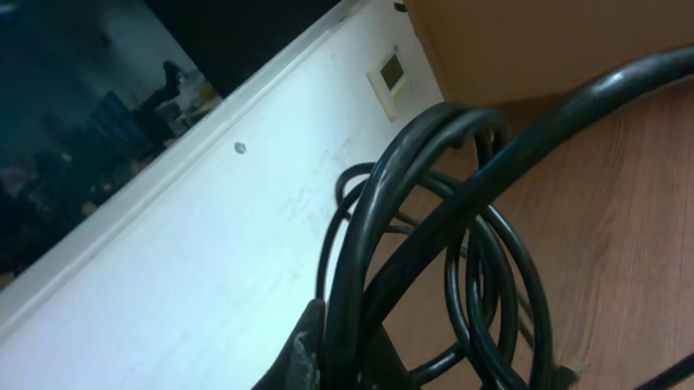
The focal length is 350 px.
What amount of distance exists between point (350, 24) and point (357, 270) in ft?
2.440

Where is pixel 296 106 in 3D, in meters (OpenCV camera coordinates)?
(-0.091, -0.158, 0.625)

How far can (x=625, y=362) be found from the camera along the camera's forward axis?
0.388m

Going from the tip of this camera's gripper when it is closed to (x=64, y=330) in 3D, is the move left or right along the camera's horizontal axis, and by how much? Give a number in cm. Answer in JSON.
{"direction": "left", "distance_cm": 32.2}

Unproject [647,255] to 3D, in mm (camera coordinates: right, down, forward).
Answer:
(394, 78, 457)

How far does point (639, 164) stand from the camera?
562 mm

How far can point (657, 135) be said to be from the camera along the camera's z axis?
58.4cm

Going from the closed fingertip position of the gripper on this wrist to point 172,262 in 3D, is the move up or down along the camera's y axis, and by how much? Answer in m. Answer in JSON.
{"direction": "down", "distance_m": 0.058}

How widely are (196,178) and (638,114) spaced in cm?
77.1

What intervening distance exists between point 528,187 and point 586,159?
107mm

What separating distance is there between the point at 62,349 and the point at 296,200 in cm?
36.8

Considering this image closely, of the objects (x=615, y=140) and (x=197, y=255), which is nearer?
(x=197, y=255)

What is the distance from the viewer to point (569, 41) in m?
0.728

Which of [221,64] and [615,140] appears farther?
[221,64]

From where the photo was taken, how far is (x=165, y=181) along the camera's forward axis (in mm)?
475

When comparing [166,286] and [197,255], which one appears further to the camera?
[197,255]

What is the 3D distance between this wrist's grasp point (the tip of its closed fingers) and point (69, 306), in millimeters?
450

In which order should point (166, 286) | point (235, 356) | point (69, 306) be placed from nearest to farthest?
1. point (69, 306)
2. point (166, 286)
3. point (235, 356)

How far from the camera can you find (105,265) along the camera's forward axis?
424mm

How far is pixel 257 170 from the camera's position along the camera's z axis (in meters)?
0.571

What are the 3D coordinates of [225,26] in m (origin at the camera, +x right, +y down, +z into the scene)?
(-0.470, -0.649, 1.340)

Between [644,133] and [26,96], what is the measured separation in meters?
1.815

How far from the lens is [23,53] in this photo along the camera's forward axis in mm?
1256

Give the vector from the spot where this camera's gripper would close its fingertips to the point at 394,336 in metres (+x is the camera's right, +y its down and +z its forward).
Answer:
(0.075, 0.190, 0.464)

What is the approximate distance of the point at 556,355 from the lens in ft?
1.398

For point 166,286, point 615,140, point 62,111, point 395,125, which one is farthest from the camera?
point 62,111

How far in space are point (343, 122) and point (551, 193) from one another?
40.2 cm
